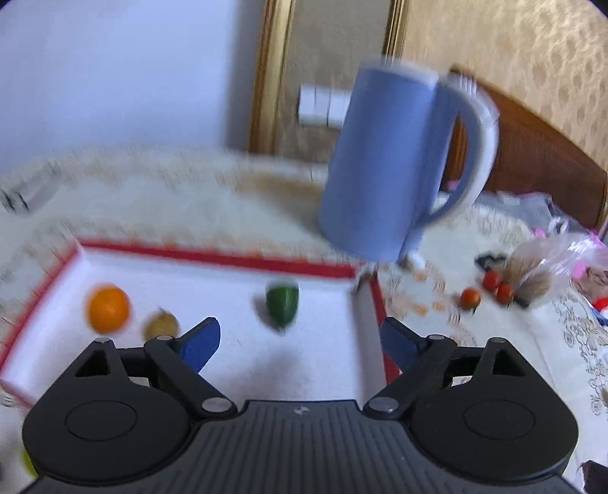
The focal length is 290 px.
- Because of the plastic bag near x=539, y=269, which side of the frame is the safe lane, right or left?
- Left
- Of the two upright gridlines in a rule-of-thirds overlay, which one, left or right, is closer to the plastic bag near x=539, y=269?
- Right
